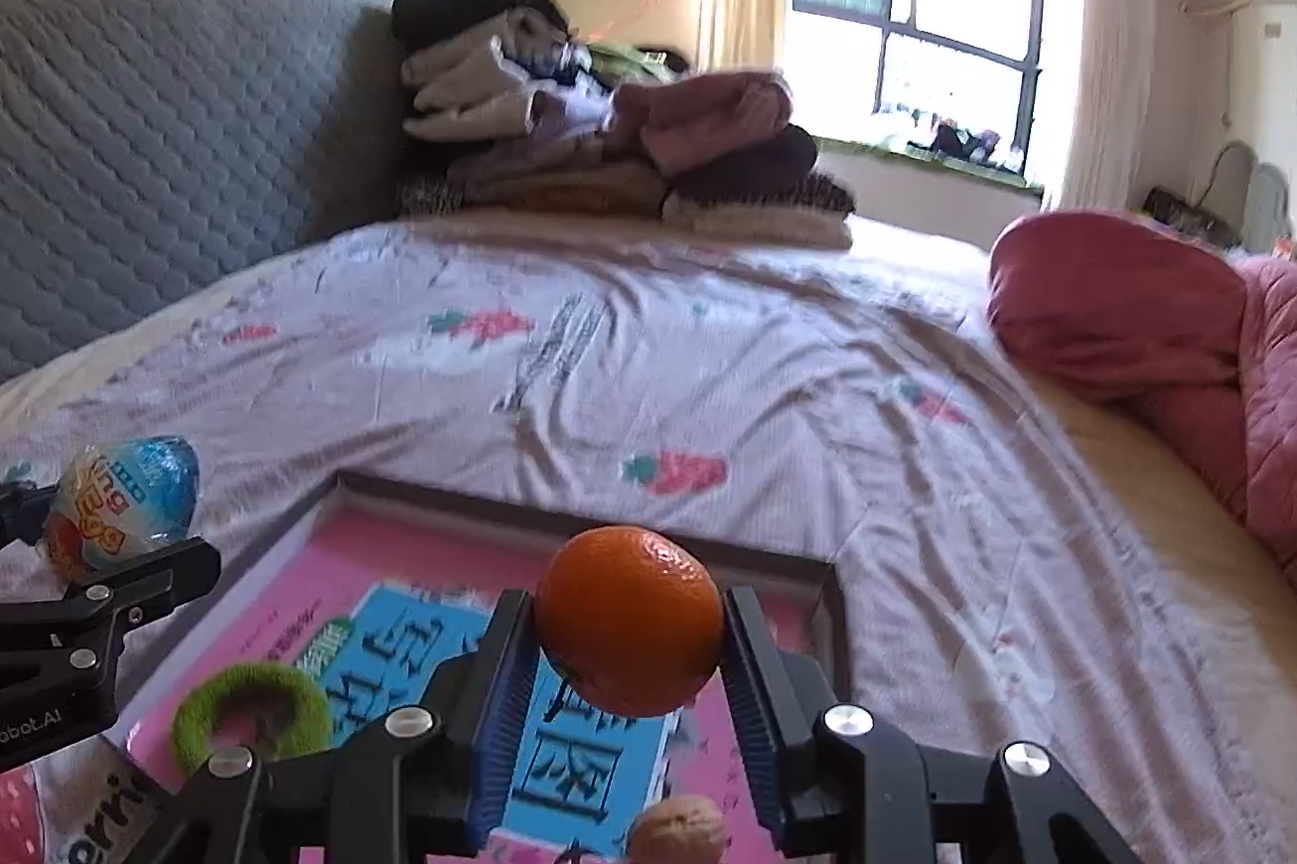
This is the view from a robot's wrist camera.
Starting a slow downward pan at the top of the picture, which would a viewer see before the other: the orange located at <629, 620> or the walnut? The orange
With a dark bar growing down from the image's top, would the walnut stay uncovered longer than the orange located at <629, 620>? Yes
